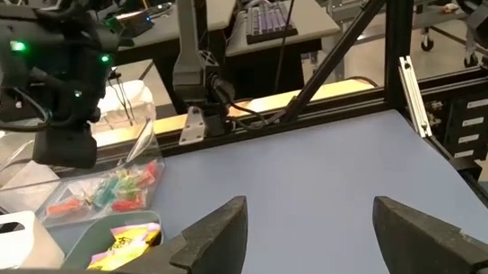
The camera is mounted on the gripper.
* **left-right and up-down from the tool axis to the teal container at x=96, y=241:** 26.0 centimeters left, then 17.0 centimeters down
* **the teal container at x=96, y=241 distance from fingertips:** 38.4 centimeters
